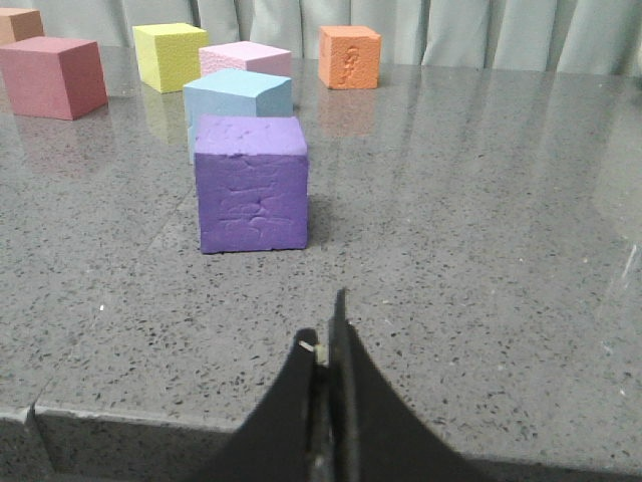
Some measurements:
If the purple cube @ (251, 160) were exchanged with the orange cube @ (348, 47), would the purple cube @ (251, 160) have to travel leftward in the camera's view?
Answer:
no
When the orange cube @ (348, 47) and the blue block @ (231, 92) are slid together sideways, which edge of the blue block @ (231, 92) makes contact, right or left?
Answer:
right
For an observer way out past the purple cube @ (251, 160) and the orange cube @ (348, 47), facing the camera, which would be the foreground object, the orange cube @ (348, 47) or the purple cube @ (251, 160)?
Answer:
the orange cube
